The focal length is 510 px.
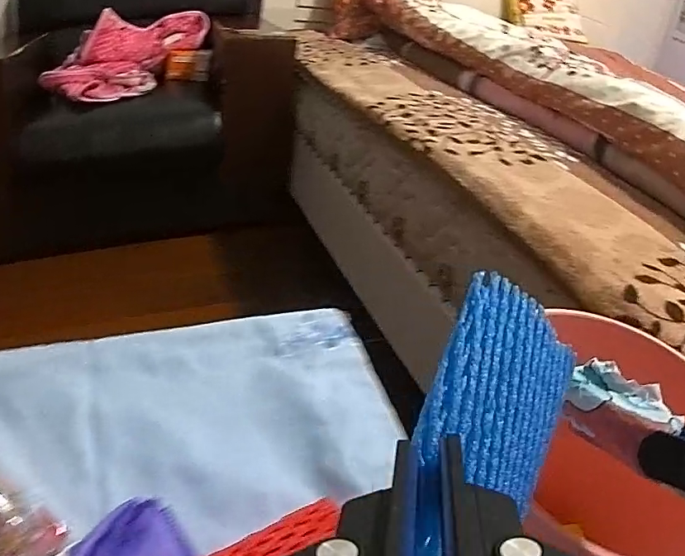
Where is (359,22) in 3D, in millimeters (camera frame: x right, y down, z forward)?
(24, -785, 1427)

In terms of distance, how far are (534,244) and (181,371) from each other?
410 millimetres

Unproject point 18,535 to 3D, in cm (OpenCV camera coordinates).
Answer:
(-15.3, 10.8, 17.4)

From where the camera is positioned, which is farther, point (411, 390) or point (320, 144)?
point (320, 144)

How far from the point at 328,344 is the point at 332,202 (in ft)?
2.648

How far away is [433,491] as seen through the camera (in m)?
0.116

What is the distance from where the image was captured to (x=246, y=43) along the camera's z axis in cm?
110.7

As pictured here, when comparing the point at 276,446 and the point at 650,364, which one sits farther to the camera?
the point at 650,364

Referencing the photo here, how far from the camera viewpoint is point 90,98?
1122 mm

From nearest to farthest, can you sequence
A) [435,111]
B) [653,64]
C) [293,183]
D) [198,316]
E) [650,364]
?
[650,364] < [435,111] < [198,316] < [293,183] < [653,64]

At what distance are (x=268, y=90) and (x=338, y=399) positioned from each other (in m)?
1.063

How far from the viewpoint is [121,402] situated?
277 millimetres

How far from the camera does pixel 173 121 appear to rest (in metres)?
1.157

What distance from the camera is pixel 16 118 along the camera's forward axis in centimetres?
101.6

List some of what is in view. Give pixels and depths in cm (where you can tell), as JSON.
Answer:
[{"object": "light blue cloth", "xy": [93, 406], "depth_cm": 27.2}, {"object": "red foam net", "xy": [268, 538]}, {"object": "black armchair", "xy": [125, 134], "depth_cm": 111.2}, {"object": "blue foam net", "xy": [492, 395]}]

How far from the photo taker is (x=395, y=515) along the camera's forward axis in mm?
87

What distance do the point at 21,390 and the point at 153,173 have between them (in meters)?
1.006

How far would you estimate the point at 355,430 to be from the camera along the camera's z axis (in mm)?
280
